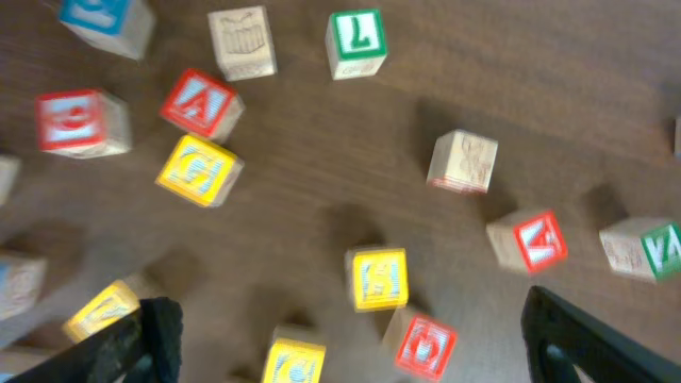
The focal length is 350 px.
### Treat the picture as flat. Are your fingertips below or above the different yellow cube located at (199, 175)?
Below.

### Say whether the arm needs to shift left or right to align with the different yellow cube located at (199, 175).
Left.

